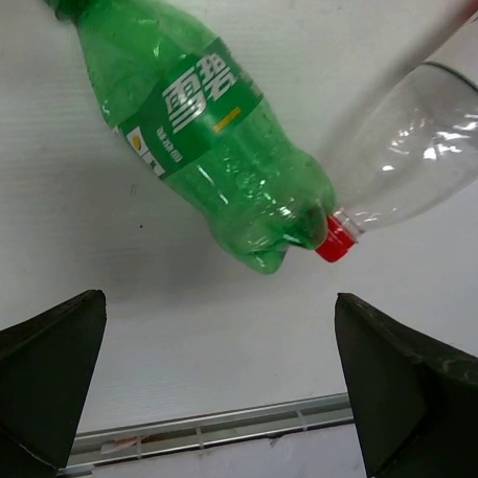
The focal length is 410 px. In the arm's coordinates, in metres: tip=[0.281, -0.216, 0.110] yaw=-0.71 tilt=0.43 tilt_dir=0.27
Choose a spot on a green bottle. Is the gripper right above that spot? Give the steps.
Green bottle: pixel (174, 93)
Where the gripper would land: (180, 196)
Gap right in the image ≈ -0.006 m
Gap up in the image ≈ 0.065 m
Image right, in the arm's axes = (cos(yaw), sin(yaw)) = (cos(-0.71), sin(-0.71)) = (0.758, -0.652)
Image up, in the arm's axes = (-sin(yaw), cos(yaw)) = (0.652, 0.758)
Move = gap right · image right + gap up · image up = -0.006 · (0.758, -0.652) + 0.065 · (0.652, 0.758) = (0.038, 0.053) m
New position = tip + move = (0.281, -0.216) + (0.038, 0.053) = (0.319, -0.163) m
Length of the move = √(0.038² + 0.053²) = 0.065 m
Lined up (within 0.02 m)? 0.065 ≥ 0.02, so no
